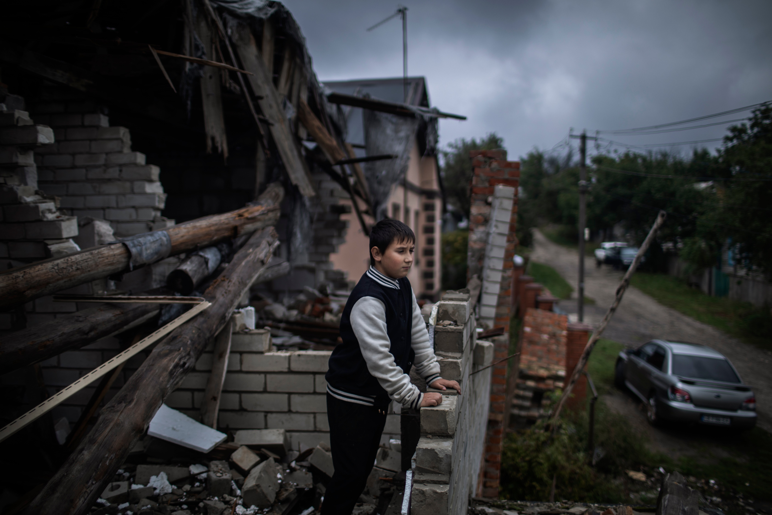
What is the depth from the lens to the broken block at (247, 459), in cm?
316.0
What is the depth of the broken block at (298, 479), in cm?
316.0
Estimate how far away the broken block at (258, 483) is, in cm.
291.4
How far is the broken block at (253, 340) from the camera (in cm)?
362.3
